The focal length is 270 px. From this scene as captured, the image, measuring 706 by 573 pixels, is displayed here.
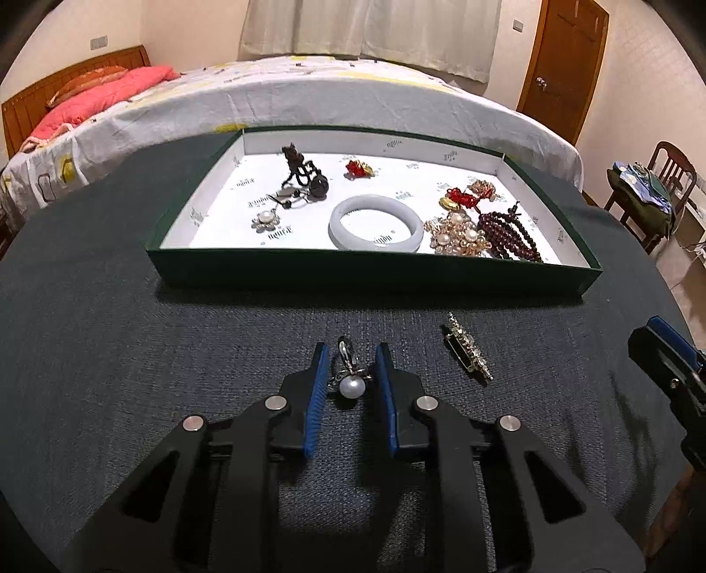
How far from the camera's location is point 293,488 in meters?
0.090

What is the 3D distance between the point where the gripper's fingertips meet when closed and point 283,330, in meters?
0.040

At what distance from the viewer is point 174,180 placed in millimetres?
242

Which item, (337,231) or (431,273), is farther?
(337,231)

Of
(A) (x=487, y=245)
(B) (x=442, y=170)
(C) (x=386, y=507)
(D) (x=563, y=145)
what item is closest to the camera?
(C) (x=386, y=507)

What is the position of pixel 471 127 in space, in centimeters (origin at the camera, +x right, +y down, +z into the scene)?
(23.9, -31.7, 44.2)

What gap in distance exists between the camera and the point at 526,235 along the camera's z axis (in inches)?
7.68

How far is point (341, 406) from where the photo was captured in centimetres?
11.8

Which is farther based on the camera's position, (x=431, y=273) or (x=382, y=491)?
(x=431, y=273)

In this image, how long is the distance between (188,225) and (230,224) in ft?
0.113

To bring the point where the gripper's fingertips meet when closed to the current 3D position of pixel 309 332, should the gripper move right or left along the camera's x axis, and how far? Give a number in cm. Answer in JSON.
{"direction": "left", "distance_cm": 2.3}

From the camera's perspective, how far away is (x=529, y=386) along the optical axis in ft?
0.420

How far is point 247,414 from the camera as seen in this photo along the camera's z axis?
2.80 inches

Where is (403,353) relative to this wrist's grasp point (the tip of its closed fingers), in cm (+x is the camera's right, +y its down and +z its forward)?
(2.7, 0.1, 0.8)

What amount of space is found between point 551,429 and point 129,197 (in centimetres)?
42.4

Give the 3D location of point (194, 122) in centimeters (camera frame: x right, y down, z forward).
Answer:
(-31.6, -32.5, 40.4)

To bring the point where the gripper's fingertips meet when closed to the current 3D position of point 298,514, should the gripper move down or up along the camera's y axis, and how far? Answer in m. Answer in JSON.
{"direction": "down", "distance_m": 0.061}

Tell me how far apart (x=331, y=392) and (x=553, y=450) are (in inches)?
5.23

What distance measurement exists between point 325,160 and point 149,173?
0.781 feet

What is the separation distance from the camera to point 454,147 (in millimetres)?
286

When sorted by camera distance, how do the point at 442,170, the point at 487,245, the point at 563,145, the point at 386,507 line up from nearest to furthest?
the point at 386,507 → the point at 487,245 → the point at 442,170 → the point at 563,145

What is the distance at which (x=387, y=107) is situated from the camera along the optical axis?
424 millimetres

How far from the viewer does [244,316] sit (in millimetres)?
143

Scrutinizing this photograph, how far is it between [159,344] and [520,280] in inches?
8.86

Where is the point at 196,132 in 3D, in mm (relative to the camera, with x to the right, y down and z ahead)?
(-311, -303, 413)

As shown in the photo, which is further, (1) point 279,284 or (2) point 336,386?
(1) point 279,284

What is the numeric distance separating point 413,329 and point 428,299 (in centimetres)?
2.4
